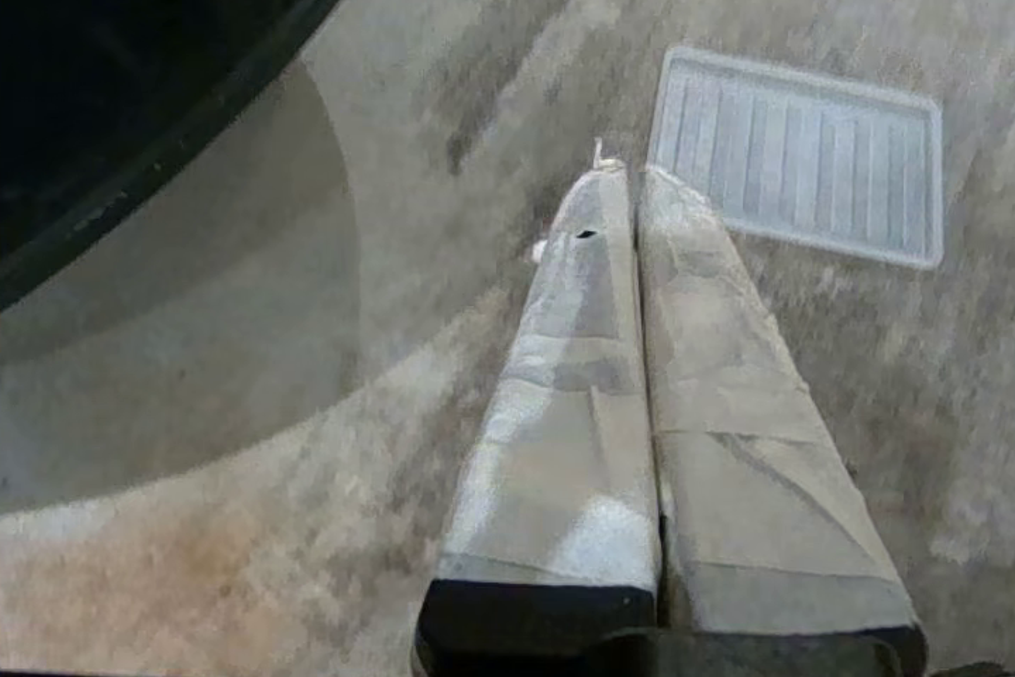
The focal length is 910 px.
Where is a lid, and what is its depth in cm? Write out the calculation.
Pixel: (797, 157)
Opposite edges: (651, 127), (944, 186)
Size in pixels = √((944 - 651)² + (186 - 127)²) = 299 px
Physical size ≈ 27.8 cm
Depth = focal length · physical size / size in pixels = 910 · 27.8 / 299 = 84.6 cm
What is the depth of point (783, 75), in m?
0.89
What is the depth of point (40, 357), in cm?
71.2
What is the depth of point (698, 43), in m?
0.90
